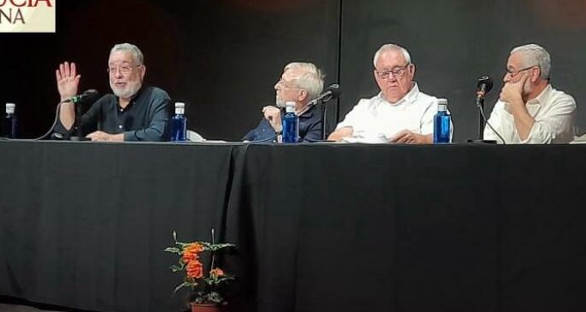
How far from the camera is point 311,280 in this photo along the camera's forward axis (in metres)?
3.38

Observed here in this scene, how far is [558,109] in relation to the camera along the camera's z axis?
161 inches

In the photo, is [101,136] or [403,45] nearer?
[101,136]

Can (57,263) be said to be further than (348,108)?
No

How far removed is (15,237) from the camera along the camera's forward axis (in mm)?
4079

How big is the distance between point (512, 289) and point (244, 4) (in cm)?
358

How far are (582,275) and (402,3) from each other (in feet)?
9.90

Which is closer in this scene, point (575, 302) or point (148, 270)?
point (575, 302)

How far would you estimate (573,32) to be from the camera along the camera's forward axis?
201 inches

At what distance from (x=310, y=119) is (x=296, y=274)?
119 centimetres

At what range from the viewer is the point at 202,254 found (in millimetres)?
3477

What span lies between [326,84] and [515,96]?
2.05 metres

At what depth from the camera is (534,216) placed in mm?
2979

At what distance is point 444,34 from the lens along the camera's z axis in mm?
5503

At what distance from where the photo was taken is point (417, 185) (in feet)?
10.4

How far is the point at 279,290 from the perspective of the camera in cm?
345

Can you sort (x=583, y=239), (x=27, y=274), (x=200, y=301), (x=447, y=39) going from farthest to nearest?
(x=447, y=39), (x=27, y=274), (x=200, y=301), (x=583, y=239)

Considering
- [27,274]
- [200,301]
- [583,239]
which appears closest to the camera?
[583,239]

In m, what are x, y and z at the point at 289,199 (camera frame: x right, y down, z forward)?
(-0.01, 0.15, 3.42)

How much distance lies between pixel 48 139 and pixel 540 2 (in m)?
2.65

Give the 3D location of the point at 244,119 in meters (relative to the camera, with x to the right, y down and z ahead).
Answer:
(-0.30, -0.22, 6.14)

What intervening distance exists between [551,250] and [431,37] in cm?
276

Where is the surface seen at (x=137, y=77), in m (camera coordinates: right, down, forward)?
(-0.71, -0.36, 4.60)
